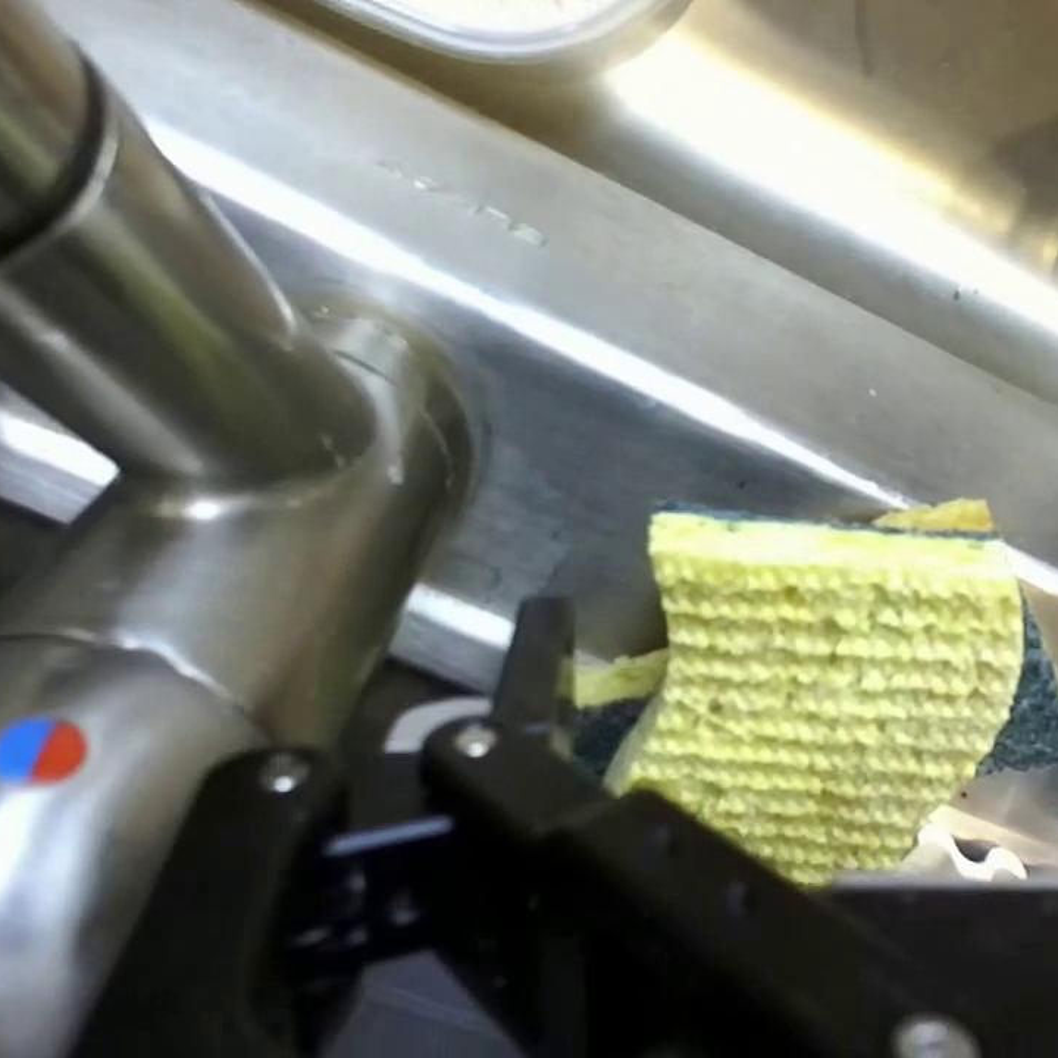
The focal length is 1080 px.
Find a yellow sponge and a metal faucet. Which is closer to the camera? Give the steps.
Yellow sponge: pixel (842, 667), depth ≈ 20.5 cm
Metal faucet: pixel (213, 516), depth ≈ 15.8 cm
Compare the depths: 15.8 < 20.5
Closer to the camera: metal faucet
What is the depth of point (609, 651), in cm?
26.0
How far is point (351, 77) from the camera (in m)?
0.260
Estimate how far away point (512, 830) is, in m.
0.099
